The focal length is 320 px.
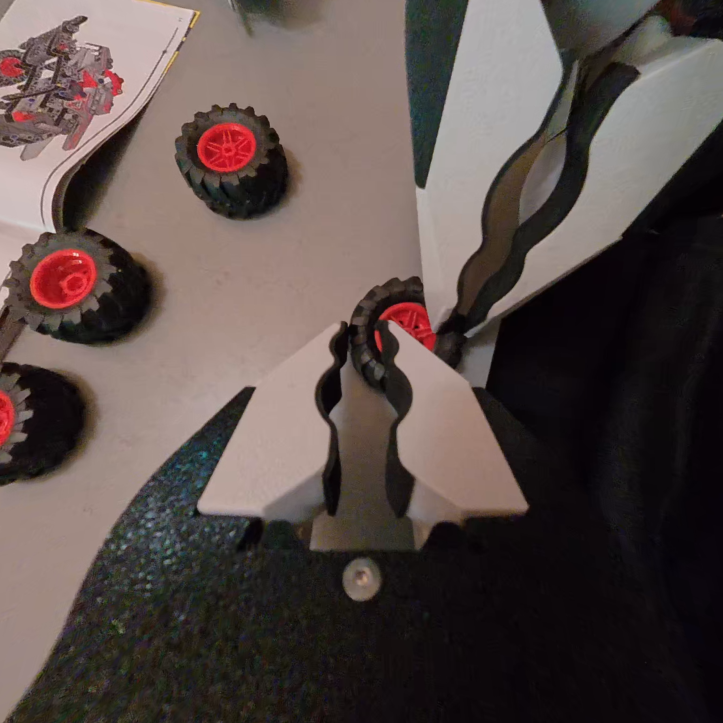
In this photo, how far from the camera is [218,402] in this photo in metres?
0.163

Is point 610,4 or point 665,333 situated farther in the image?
point 665,333

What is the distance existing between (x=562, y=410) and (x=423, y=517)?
157 mm

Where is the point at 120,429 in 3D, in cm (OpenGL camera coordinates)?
(-12.1, -3.4, -16.1)

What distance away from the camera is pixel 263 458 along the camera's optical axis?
0.074 meters

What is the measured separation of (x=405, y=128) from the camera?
0.197m

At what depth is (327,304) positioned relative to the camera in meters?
0.174

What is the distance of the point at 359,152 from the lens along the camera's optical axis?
0.637 feet

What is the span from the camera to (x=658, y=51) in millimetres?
74

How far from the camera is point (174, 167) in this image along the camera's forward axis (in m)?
0.194

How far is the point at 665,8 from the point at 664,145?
0.032 m

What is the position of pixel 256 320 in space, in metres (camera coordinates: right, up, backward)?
(-0.057, 0.022, -0.173)

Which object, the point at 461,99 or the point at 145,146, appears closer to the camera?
the point at 461,99

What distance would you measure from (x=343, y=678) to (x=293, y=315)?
0.151m

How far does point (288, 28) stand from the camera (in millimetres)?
216

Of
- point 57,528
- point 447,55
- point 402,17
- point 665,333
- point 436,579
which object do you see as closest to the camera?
point 436,579

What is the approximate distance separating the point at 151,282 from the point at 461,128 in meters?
0.172

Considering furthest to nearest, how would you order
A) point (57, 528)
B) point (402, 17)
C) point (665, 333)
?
point (402, 17) > point (665, 333) > point (57, 528)

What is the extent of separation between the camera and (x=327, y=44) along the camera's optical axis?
0.697ft

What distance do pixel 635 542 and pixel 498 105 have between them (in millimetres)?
211

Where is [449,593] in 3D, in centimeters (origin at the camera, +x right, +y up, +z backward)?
(1.3, -3.5, -4.8)

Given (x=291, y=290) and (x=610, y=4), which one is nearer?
(x=610, y=4)

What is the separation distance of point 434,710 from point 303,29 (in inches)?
12.77
